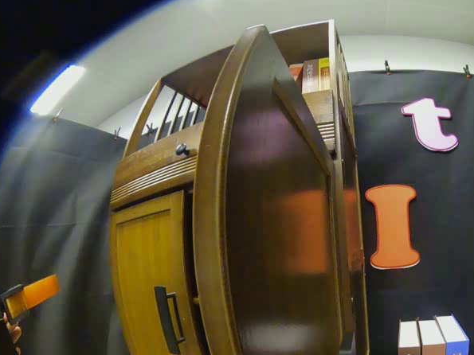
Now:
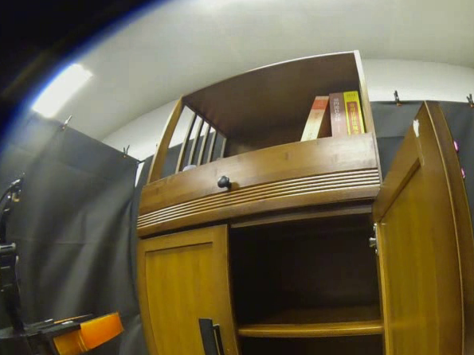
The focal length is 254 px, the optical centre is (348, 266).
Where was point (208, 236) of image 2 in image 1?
[167, 204]
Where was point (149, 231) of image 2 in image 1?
[120, 203]
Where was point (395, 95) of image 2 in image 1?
[385, 65]
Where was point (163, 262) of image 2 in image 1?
[130, 233]
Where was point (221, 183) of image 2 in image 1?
[179, 150]
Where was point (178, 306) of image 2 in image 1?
[142, 276]
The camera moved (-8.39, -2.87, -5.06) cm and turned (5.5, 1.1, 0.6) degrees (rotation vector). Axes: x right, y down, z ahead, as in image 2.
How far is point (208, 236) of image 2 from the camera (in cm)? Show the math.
Match in image 1: (167, 204)
Lens distortion: too large to triangulate
Depth by eye ≈ 44.1 cm
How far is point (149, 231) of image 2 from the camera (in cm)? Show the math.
Match in image 1: (120, 203)
Lens distortion: too large to triangulate
Depth by eye ≈ 45.2 cm
